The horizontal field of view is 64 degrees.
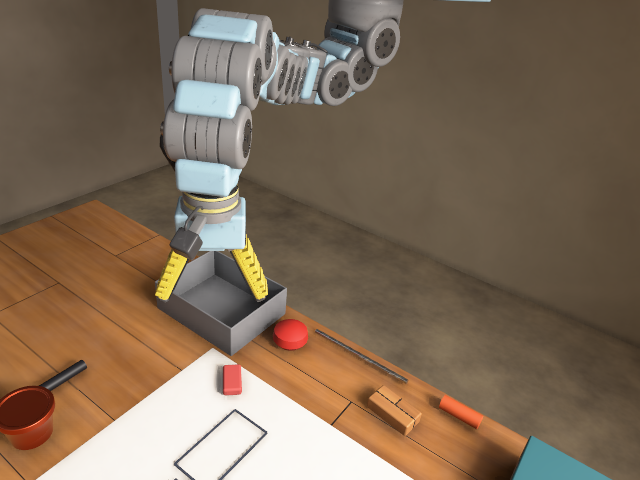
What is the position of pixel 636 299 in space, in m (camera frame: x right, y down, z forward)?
(1.245, 0.234, 2.001)

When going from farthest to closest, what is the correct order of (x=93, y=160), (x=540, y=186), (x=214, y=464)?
(x=93, y=160), (x=540, y=186), (x=214, y=464)

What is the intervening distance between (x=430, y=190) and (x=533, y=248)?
0.512m

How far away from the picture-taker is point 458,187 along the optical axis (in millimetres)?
2258

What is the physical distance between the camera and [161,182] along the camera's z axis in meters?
2.910

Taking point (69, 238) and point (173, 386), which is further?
point (69, 238)

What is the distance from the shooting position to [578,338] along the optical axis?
6.850 ft

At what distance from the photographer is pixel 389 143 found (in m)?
2.374

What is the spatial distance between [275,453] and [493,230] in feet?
5.891

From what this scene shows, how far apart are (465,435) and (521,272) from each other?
165.9cm

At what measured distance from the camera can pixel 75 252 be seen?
3.349ft

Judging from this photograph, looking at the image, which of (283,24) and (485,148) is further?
(283,24)

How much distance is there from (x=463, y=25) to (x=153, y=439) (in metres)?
1.869

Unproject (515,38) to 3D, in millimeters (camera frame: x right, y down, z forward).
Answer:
(725, -747, 1886)

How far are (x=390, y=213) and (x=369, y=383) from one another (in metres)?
1.785

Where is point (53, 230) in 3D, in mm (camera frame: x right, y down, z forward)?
(-565, -20, 1079)

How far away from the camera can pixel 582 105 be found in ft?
6.049

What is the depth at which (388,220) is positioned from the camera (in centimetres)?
255.2

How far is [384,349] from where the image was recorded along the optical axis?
1.933 meters

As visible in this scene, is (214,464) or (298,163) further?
(298,163)

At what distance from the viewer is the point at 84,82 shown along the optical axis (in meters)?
2.478

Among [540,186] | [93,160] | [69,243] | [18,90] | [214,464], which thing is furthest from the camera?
[93,160]

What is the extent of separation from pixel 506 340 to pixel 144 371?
5.345ft
